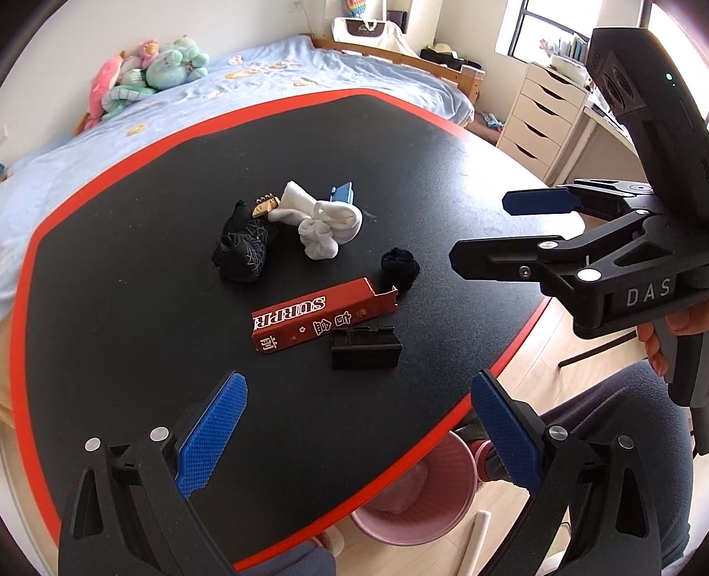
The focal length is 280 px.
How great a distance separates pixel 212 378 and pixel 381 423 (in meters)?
0.105

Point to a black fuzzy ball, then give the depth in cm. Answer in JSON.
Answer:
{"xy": [399, 267], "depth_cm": 18.5}

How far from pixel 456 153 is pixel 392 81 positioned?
2.143 ft

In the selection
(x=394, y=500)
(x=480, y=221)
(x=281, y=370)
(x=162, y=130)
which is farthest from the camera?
(x=162, y=130)

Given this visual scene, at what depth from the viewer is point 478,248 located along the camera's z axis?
109mm

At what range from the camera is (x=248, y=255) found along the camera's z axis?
0.533 ft

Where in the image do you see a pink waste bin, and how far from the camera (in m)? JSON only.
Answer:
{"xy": [416, 508], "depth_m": 0.401}

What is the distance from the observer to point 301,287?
0.190 meters

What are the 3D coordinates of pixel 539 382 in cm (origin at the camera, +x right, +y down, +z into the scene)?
(52.9, 26.6, 63.2)

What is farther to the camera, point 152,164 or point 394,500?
point 394,500

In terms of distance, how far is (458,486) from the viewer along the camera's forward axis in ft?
1.152

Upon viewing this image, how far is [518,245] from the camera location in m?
0.095

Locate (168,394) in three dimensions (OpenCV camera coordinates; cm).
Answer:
(-11.8, 6.6, 13.7)

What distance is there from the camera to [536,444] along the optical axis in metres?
0.058

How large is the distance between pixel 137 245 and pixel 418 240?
0.258 metres

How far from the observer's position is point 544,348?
695 mm

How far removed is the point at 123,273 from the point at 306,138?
262 millimetres

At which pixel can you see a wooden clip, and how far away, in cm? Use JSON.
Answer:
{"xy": [264, 205], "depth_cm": 18.3}

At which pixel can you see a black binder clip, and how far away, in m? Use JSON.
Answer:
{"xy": [365, 347], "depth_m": 0.152}

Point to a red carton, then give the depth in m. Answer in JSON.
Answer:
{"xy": [322, 313], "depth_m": 0.163}

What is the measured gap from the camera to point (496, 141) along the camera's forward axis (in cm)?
137.5

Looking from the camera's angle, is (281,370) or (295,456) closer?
(295,456)
